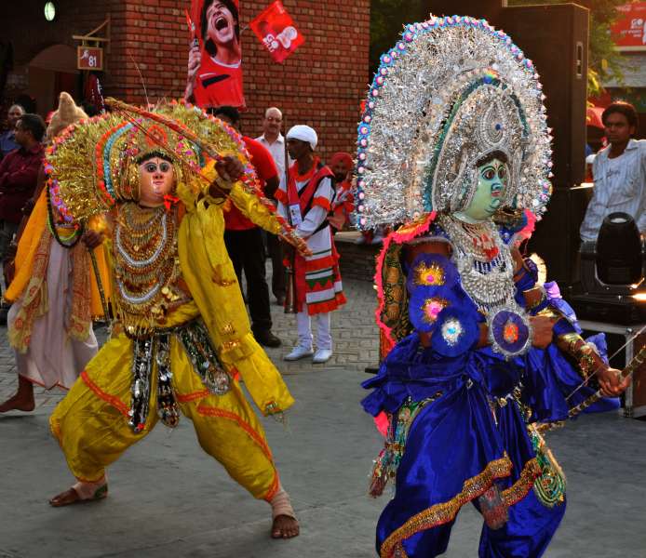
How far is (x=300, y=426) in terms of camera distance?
7.42m

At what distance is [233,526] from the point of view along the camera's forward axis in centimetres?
543

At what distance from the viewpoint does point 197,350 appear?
5324 mm

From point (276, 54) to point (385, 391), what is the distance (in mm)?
10112

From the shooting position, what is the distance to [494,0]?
28.8 feet

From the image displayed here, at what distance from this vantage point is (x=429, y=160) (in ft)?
13.7

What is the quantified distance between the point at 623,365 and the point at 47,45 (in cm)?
1161

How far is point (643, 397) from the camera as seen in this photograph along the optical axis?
763cm

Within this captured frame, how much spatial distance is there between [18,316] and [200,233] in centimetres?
260

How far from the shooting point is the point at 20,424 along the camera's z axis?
24.1ft

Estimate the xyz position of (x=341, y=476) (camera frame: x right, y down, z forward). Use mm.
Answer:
(98, 1073, 6273)

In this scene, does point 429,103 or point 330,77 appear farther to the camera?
point 330,77

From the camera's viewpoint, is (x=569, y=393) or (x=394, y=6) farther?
(x=394, y=6)

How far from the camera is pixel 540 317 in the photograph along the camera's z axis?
14.4 feet

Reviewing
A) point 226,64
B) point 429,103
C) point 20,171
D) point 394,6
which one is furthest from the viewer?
point 394,6

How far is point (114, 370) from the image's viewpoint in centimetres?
539

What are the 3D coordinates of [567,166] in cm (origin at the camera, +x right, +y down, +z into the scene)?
(191, -88, 905)

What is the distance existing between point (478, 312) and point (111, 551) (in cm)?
205

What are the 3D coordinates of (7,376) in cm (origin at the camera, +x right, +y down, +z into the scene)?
(-242, 75, 887)

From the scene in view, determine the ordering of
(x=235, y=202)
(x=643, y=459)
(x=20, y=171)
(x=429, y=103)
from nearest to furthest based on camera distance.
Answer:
(x=429, y=103), (x=235, y=202), (x=643, y=459), (x=20, y=171)

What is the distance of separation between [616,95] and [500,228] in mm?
34935

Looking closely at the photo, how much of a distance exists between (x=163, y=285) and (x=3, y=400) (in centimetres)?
325

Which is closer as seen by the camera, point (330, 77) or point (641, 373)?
point (641, 373)
